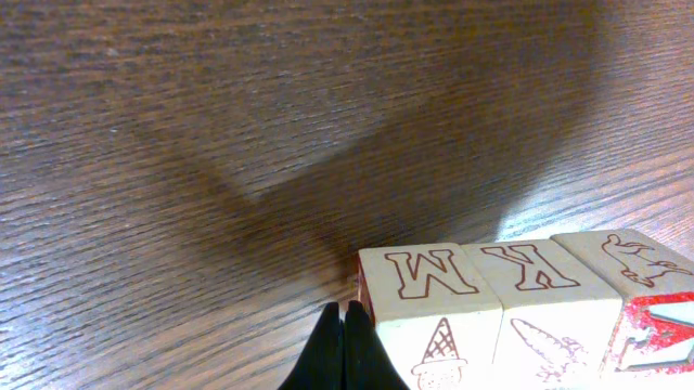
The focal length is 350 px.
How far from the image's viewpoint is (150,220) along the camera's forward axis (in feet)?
0.255

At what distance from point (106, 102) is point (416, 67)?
0.235 ft

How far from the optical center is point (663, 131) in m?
0.159

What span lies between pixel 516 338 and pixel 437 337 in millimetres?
20

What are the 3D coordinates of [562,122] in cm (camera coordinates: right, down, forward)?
(7.8, -2.6, 12.7)

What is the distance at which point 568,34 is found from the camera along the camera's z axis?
4.43 inches

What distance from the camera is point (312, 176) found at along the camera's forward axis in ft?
0.299

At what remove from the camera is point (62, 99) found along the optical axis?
0.210 ft

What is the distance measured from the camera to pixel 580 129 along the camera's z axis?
13.2 cm

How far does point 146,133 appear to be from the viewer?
0.235 ft

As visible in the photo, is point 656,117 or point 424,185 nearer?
point 424,185

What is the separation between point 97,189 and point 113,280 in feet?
0.072

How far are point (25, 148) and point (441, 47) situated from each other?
0.312 ft

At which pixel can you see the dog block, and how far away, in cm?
(640, 272), 9.3 cm

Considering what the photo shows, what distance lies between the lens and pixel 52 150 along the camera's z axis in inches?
2.60

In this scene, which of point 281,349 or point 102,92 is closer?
point 102,92

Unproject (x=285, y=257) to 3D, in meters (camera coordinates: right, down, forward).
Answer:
(-0.017, 0.017, 0.096)
